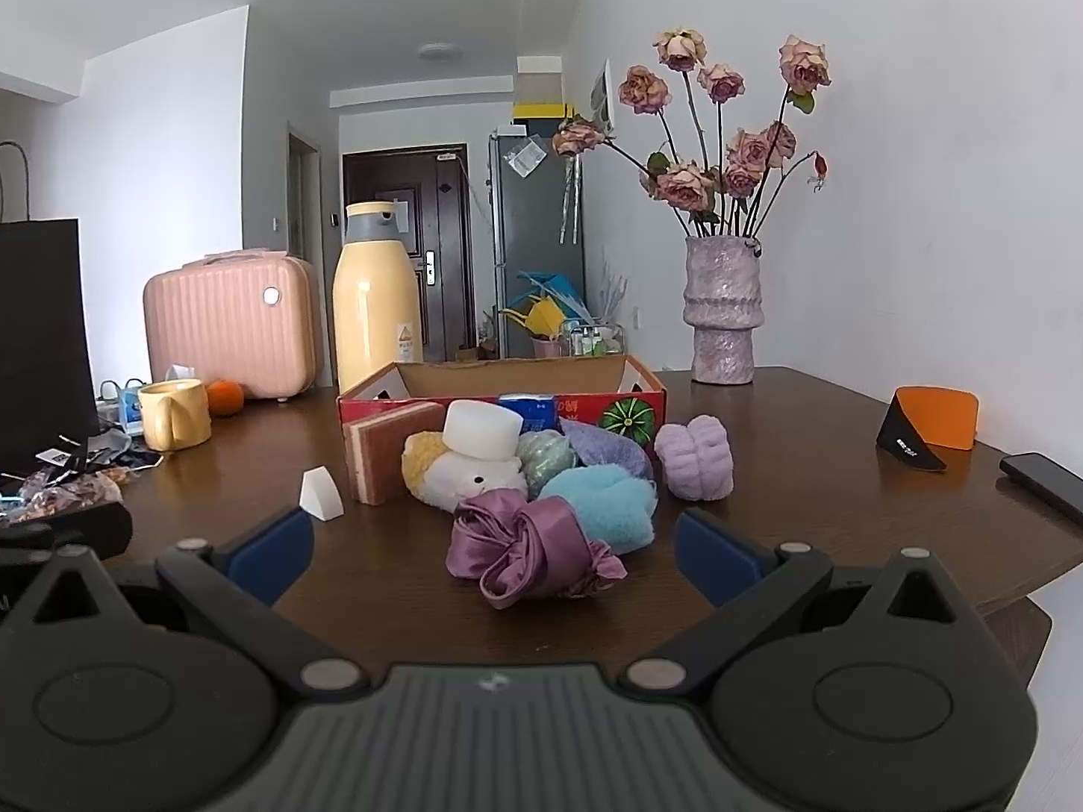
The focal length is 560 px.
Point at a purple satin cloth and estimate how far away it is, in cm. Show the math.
Location: (522, 547)
Endpoints: (525, 499), (540, 596)
Size in the image = √((540 − 525)² + (596 − 499)²) = 98 px
Physical size ≈ 5.3 cm
Distance from the camera = focal length × physical size ÷ size in the image = 560 × 5.3 ÷ 98 = 30.3 cm
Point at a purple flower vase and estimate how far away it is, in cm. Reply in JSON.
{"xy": [725, 311], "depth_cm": 81.1}
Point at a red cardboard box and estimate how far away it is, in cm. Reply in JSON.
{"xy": [592, 402], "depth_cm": 52.2}
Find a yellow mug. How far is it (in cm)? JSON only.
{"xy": [178, 422], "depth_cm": 60.6}
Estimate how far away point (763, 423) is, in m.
0.624
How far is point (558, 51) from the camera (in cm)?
353.6
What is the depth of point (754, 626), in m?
0.064
